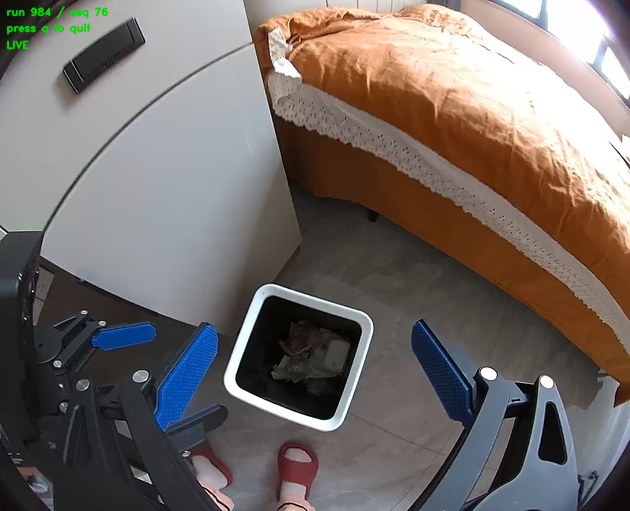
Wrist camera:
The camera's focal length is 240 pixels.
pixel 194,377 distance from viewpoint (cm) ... 8.2
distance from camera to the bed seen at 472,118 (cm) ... 27.8
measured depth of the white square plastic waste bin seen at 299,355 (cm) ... 58.8
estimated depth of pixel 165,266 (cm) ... 28.1
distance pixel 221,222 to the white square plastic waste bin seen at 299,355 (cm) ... 40.4
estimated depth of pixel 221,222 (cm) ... 34.8
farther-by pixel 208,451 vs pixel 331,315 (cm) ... 8.9
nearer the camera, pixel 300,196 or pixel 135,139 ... pixel 135,139
